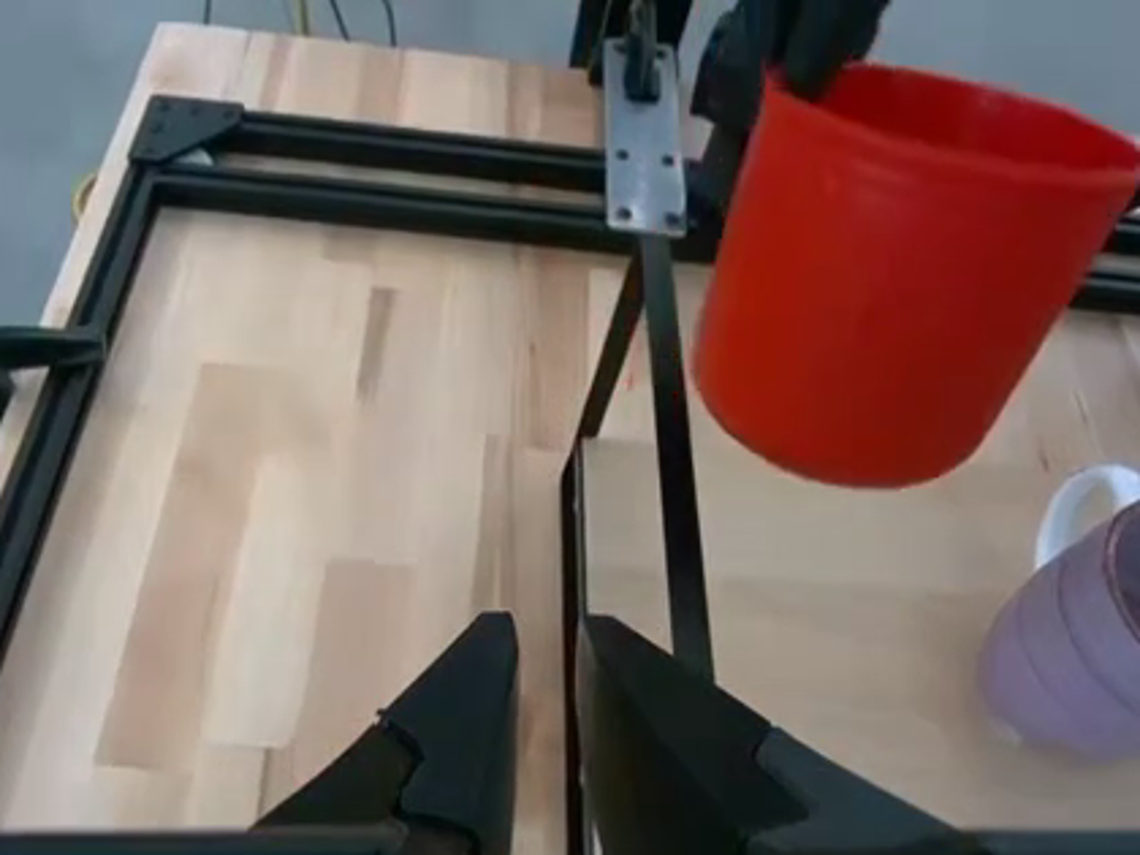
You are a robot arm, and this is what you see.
Prompt: If a tool sweeps the handle rightward in the camera image, does the handle get closer to the red cup? Answer in JSON.
Response: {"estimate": "no"}

Prompt: A curtain drawn sideways across the camera's view hides the handle sooner than the red cup. Was it drawn from the left or right? Answer in JSON.
Response: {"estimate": "right"}

